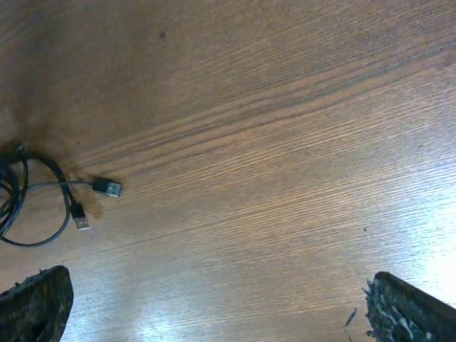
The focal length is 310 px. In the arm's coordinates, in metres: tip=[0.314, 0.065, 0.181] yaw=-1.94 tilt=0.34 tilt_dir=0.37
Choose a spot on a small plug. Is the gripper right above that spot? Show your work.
Small plug: at (108, 187)
Spot straight below the gripper: (274, 174)
Offset right in the picture ≈ -0.166 m
Offset up in the picture ≈ -0.022 m
Picture right, in the arm's axes = (cos(yaw), sin(yaw)) = (cos(-1.94), sin(-1.94)) = (-0.361, -0.933)
Picture up, in the arm's axes = (-sin(yaw), cos(yaw)) = (0.933, -0.361)
Move = offset right · picture right + offset up · picture up = -0.166 · (-0.361, -0.933) + (-0.022) · (0.933, -0.361) = (0.039, 0.163) m
Target = tip + move = (0.314, 0.065) + (0.039, 0.163) = (0.353, 0.228) m
Distance to move = √(0.039² + 0.163²) = 0.168 m
Lined up (within 0.02 m)? 0.168 ≥ 0.02, so no
